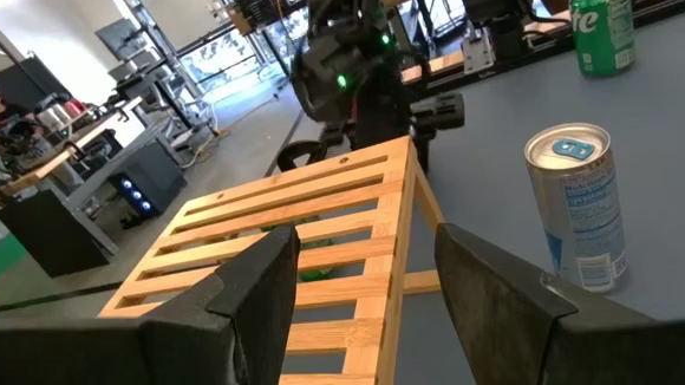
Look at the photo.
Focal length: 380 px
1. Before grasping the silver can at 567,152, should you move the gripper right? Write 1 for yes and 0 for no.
1
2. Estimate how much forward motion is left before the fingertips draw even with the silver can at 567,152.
About 15.5 centimeters.
